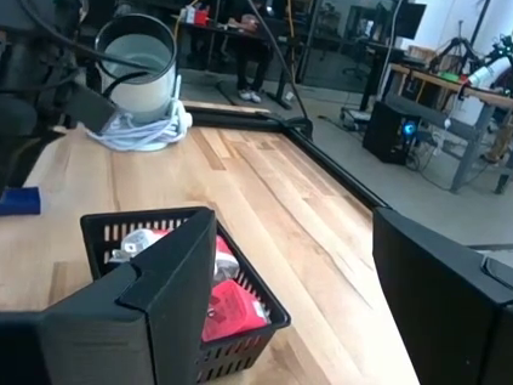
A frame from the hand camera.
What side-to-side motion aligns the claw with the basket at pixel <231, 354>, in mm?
left 33 mm
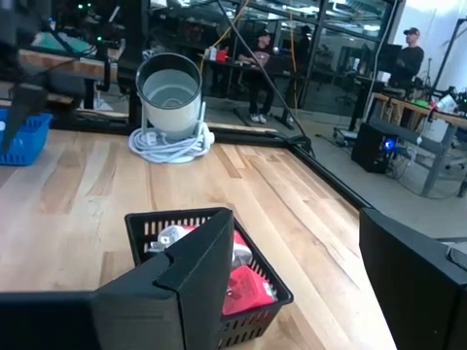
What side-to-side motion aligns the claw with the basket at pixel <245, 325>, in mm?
left 33 mm
